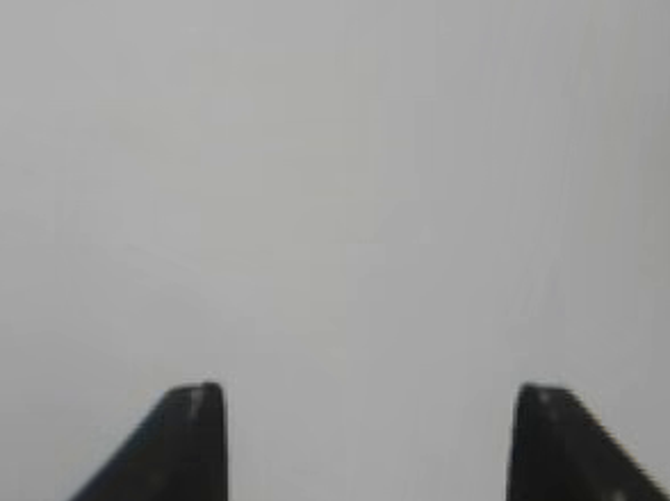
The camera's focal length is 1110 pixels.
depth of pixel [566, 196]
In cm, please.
41.4cm
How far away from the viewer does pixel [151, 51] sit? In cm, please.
44.7cm
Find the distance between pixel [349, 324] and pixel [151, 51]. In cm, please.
15.2cm
